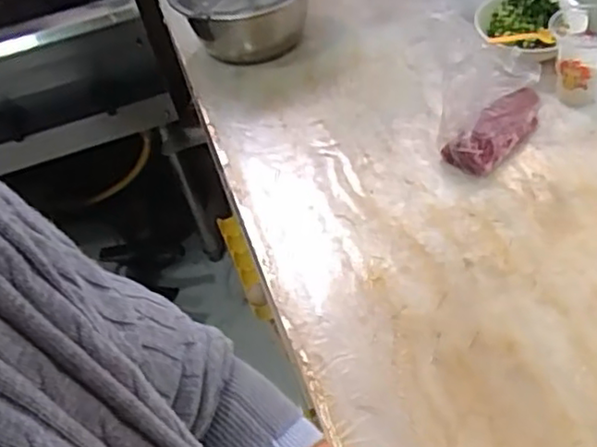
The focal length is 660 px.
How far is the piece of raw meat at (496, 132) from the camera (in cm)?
78.9
